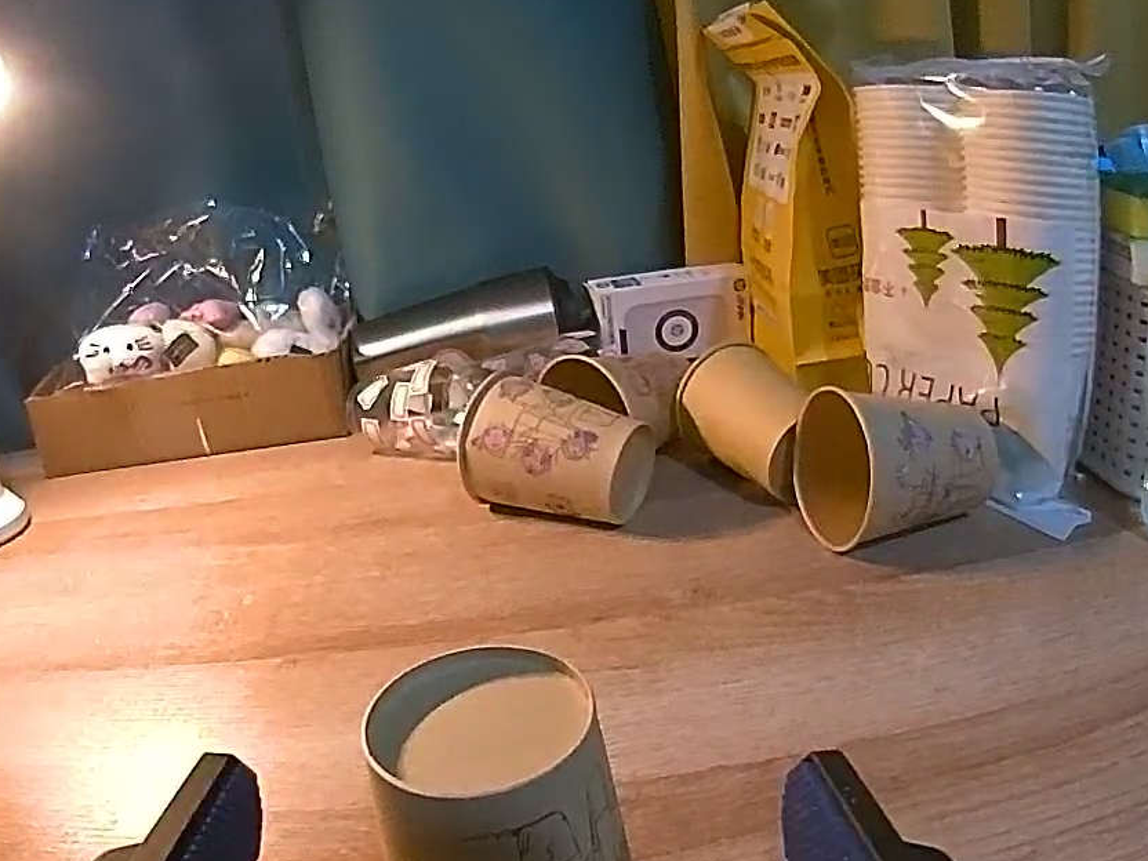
Identify the direction, left or right, in which the brown cardboard box at (293, 399) must move to be horizontally centred in the picture.
Right.

Which way along the image's horizontal axis does the brown cardboard box at (293, 399) need to go to meet the printed cup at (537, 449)? Reply with left or right.
Right.

Compared with 1 inch, is the printed cup wider? Reply YES or NO.
YES.

